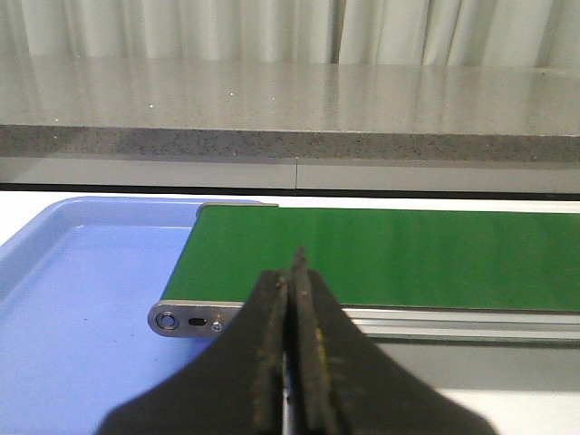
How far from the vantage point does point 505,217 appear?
0.428 metres

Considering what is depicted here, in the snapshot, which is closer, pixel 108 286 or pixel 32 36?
pixel 108 286

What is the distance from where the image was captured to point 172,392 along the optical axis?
2.57 inches

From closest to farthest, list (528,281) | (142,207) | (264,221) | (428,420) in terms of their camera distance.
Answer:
(428,420)
(528,281)
(264,221)
(142,207)

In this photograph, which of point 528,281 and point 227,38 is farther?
point 227,38

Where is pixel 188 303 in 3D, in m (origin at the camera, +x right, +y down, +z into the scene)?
(-0.069, 0.072, 0.303)

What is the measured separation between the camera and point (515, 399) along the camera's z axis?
0.324 meters

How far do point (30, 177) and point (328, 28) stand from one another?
0.772m

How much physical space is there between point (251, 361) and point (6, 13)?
1.295 metres

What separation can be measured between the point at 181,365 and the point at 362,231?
0.186 m

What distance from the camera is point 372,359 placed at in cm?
7.6

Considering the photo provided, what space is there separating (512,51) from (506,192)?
0.673 metres

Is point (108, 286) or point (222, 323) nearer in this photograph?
point (222, 323)

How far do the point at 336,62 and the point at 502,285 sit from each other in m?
0.914

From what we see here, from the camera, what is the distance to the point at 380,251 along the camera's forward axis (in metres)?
0.368

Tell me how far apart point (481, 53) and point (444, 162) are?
680 millimetres

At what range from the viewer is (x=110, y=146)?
0.593 metres

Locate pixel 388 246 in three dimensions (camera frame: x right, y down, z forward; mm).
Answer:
(82, 41, 376)

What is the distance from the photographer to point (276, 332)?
88 millimetres

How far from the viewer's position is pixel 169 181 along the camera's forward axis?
2.058ft

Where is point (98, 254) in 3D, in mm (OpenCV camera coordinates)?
(-206, 61, 478)

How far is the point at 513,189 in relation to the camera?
630mm

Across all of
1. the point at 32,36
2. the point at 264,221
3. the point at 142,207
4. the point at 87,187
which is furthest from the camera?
the point at 32,36
